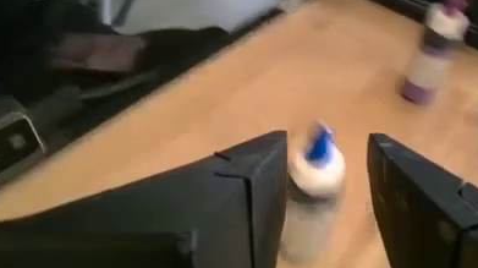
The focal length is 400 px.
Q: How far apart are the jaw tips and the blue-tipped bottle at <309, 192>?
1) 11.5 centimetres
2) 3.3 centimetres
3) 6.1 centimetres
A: 1
